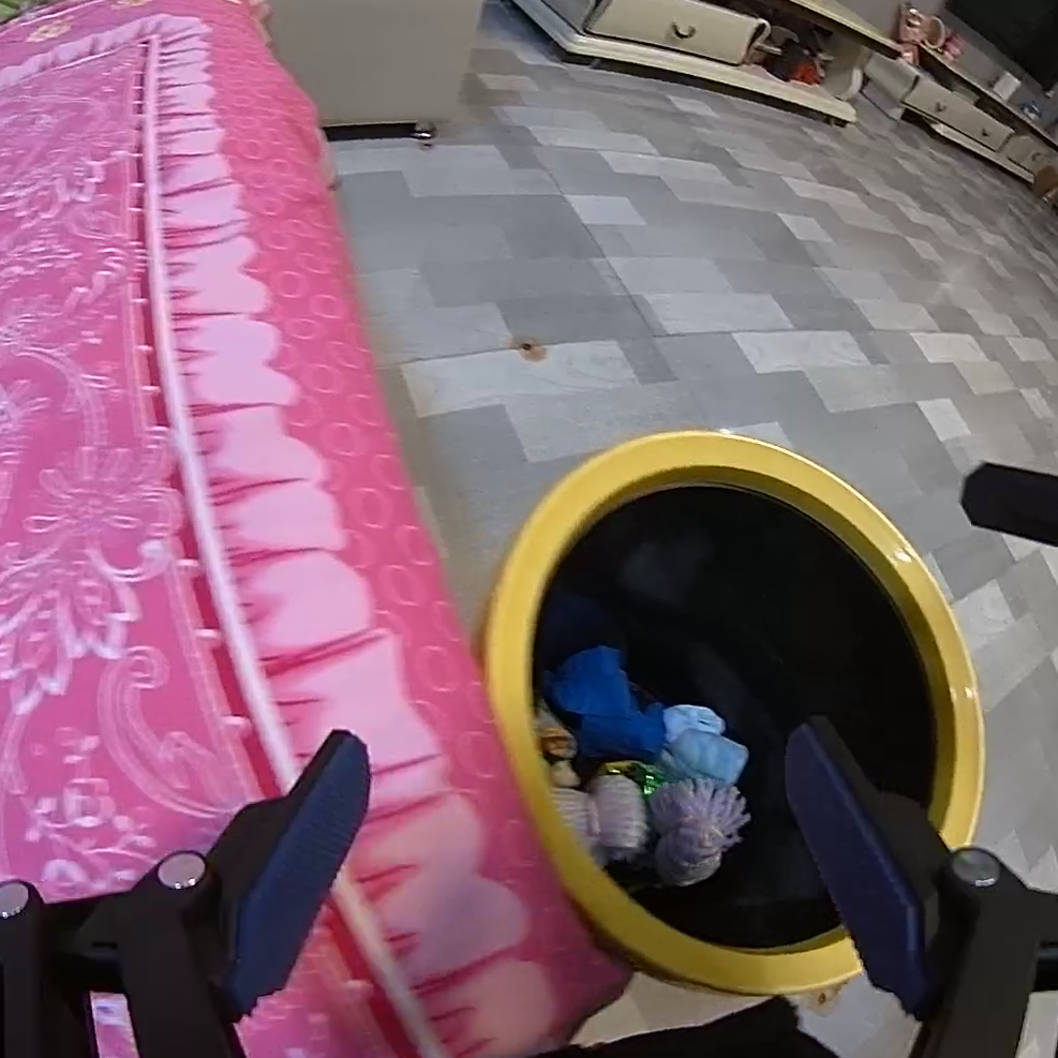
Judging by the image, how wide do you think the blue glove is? ~5.6 cm
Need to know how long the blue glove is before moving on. ~9.4 cm
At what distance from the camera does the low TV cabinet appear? ~142.5 cm
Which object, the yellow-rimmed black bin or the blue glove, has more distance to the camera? The blue glove
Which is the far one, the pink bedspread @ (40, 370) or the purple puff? The purple puff
